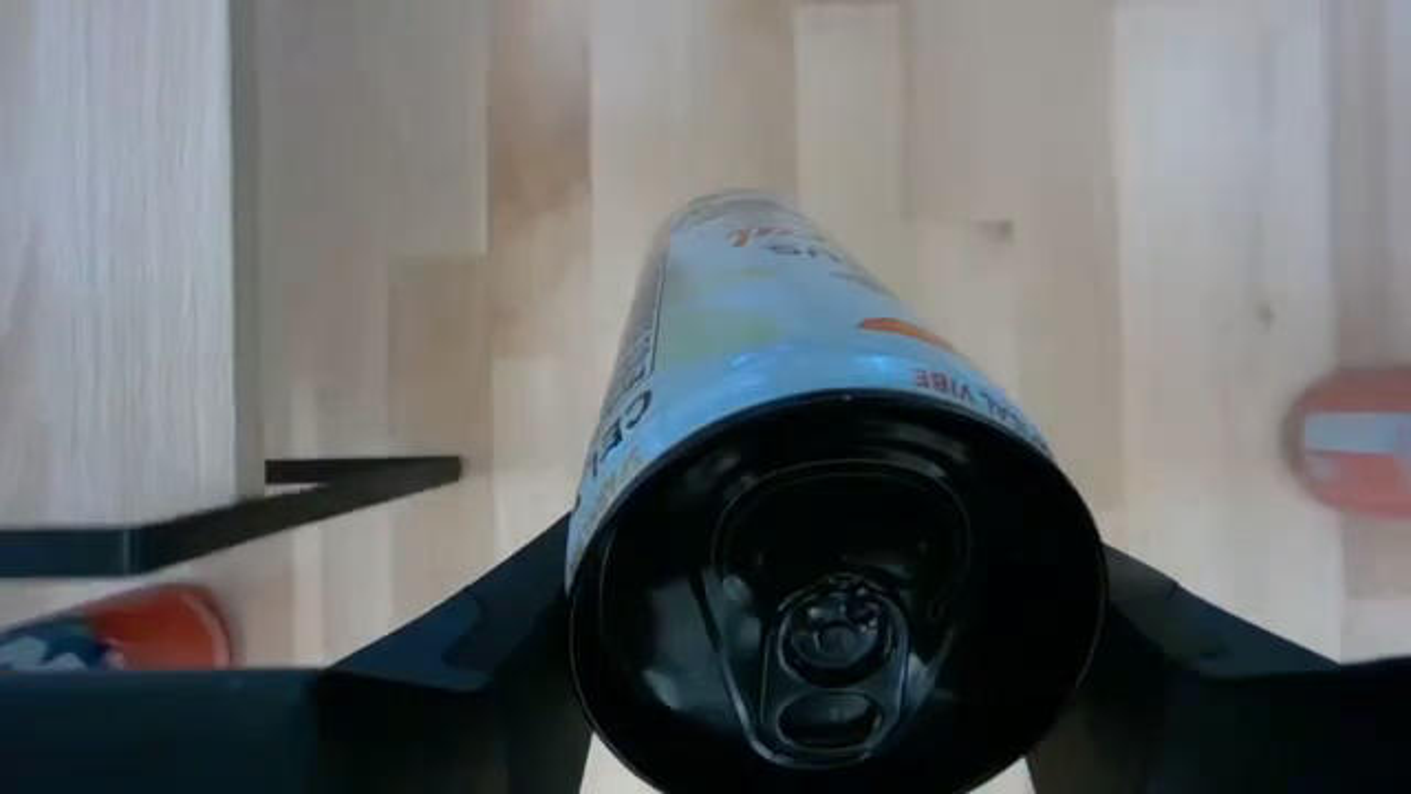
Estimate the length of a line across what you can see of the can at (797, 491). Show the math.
True span ≈ 4.9 cm
Edge pixels: (580, 491), (1074, 491)
Apparent span = 1074 - 580 = 494 px
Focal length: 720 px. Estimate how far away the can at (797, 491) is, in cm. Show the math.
Distance from the camera = focal length * true span / apparent span = 720 * 4.9 / 494 = 7.1 cm
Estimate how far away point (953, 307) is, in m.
0.318
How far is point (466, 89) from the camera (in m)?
0.325
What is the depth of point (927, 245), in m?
0.318
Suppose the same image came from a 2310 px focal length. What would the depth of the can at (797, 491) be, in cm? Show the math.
Distance from the camera = focal length * true span / apparent span = 2310 * 4.9 / 494 = 22.9 cm
